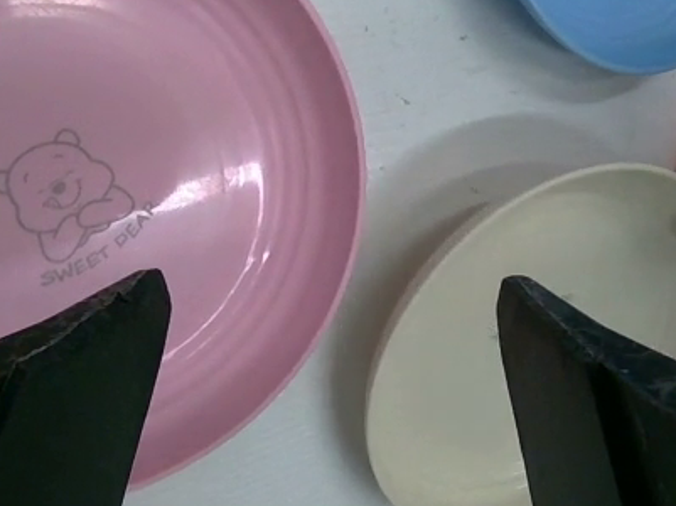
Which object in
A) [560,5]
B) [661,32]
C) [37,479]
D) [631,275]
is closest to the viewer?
[37,479]

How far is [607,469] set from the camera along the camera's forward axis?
0.084 meters

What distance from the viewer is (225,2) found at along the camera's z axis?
8.69 inches

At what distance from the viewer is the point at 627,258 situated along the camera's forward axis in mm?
329

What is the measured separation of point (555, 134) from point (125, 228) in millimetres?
199

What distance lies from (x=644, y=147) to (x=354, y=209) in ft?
0.621

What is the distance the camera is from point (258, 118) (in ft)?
0.788

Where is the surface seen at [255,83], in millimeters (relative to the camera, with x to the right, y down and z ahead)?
(-30, -61, 236)

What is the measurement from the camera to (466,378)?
32.5cm

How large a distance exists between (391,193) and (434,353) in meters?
0.082

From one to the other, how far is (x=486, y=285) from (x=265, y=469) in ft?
0.418

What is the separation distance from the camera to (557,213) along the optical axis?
0.984ft

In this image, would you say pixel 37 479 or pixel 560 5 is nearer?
pixel 37 479

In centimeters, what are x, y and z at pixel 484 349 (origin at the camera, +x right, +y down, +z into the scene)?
(7.2, 4.7, 32.5)

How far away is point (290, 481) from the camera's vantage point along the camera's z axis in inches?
11.60

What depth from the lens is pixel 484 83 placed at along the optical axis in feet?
0.926

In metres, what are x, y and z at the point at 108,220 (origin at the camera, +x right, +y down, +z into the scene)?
(-0.078, -0.011, 0.227)

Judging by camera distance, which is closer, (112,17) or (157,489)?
(112,17)

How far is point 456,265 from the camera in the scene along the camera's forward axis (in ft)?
0.955

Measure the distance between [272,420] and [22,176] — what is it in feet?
0.454

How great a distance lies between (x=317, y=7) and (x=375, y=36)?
1.04 inches

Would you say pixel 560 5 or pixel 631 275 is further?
pixel 631 275

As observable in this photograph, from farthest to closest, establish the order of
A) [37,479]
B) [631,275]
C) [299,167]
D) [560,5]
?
[631,275] → [560,5] → [299,167] → [37,479]
